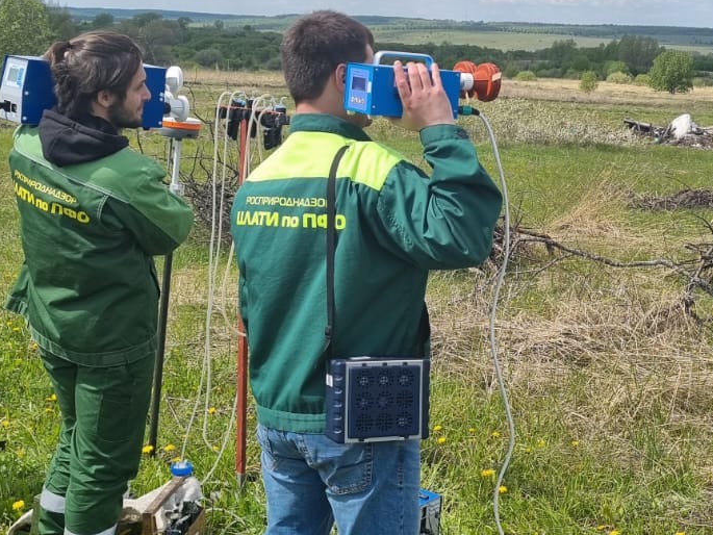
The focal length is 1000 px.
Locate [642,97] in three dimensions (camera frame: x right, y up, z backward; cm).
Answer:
(1816, 1079, -6201)

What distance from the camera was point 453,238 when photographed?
8.04ft

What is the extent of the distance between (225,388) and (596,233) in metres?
6.05

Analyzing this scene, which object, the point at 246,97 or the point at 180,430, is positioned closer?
the point at 246,97

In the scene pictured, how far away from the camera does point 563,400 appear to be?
605cm

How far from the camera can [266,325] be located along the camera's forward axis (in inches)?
110

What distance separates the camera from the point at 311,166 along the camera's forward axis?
2614 mm

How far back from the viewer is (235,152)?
14495mm

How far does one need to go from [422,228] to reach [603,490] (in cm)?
303

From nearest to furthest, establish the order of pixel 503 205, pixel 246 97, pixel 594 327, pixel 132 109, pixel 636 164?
pixel 503 205 → pixel 132 109 → pixel 246 97 → pixel 594 327 → pixel 636 164

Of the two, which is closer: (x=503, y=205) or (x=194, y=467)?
(x=503, y=205)

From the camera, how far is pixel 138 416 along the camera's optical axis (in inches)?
145

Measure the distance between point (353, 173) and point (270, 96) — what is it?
1.64 m

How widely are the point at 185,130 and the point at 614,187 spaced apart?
34.3 ft

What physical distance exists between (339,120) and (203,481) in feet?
8.08

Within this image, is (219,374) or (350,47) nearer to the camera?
(350,47)

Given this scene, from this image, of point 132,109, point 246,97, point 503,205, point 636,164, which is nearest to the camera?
point 503,205

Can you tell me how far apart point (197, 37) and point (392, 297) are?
208 ft

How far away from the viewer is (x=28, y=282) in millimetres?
3788

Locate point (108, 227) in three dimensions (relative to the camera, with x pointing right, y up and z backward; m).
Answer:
(-0.84, 0.14, -3.46)

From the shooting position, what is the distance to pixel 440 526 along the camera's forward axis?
4502 mm

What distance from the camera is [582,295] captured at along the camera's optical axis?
833cm

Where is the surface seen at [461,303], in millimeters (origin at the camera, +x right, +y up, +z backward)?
(839, -281, -7909)
